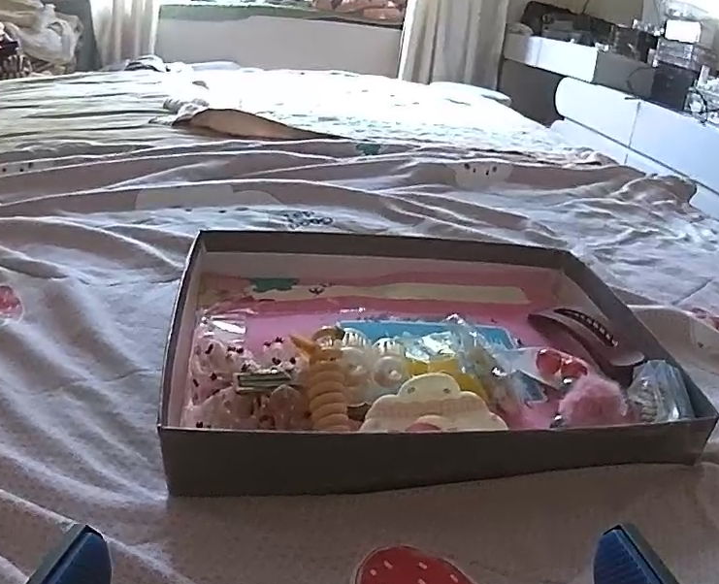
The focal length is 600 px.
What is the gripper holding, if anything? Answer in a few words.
Nothing at all
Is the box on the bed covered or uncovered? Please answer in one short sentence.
The box is uncovered, with its contents showing.
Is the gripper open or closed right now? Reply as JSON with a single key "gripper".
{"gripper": "open"}
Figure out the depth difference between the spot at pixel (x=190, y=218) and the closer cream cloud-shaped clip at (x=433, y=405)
0.270 m.
